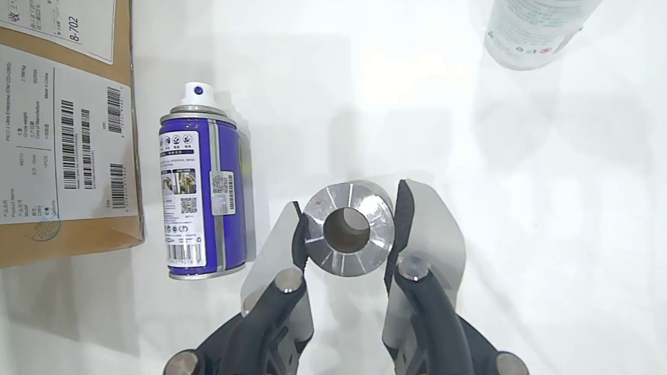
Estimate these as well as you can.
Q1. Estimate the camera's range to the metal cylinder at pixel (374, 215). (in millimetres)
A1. About 114 millimeters

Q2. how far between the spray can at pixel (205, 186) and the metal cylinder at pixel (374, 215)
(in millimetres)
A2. About 110 millimeters

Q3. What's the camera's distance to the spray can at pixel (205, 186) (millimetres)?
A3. About 169 millimeters

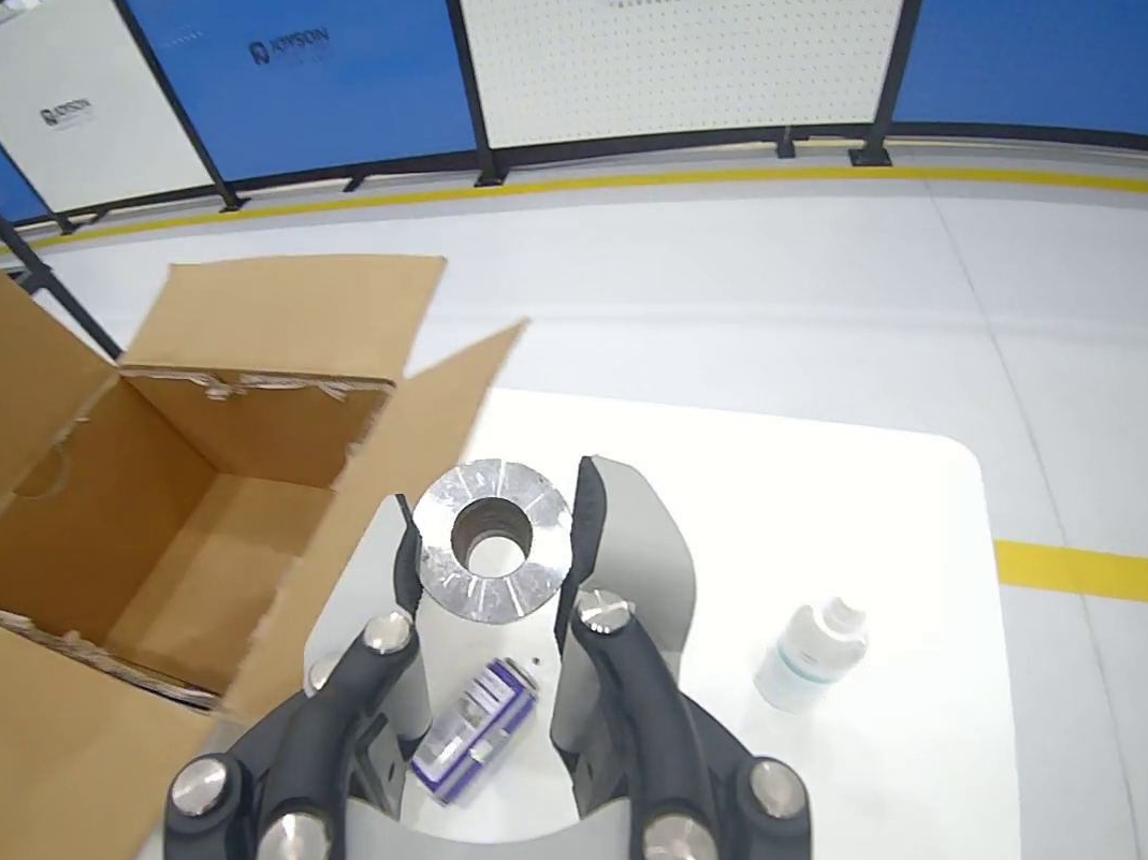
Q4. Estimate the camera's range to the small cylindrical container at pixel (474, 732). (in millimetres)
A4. About 330 millimeters

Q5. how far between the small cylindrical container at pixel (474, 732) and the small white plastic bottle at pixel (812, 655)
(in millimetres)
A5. About 205 millimeters

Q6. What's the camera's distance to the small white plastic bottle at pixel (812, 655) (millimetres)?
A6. About 281 millimeters

